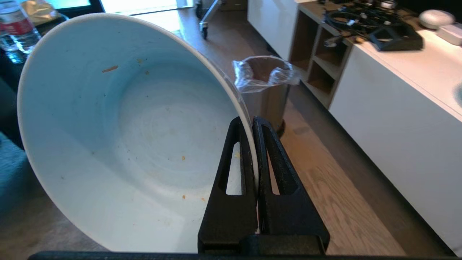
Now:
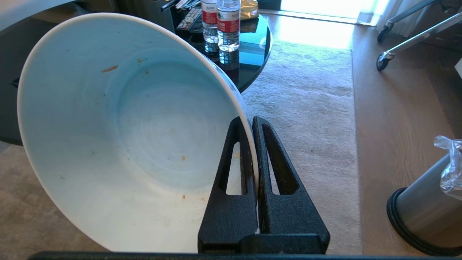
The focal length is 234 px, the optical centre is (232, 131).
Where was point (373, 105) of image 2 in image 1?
hidden
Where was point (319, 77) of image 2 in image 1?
hidden
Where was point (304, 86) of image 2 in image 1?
hidden
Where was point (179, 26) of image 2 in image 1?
hidden
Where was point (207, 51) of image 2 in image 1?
hidden
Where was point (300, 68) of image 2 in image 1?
hidden
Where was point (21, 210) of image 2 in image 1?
out of view
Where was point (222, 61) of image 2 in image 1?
hidden
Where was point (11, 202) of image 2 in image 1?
out of view
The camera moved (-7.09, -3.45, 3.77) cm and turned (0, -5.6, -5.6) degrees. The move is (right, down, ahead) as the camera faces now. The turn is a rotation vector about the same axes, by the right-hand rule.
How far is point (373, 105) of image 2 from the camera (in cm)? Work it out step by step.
In image 1: hidden, so can't triangulate
Depth ≈ 116.3 cm
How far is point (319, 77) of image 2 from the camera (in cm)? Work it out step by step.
In image 1: hidden, so can't triangulate
Depth ≈ 131.7 cm
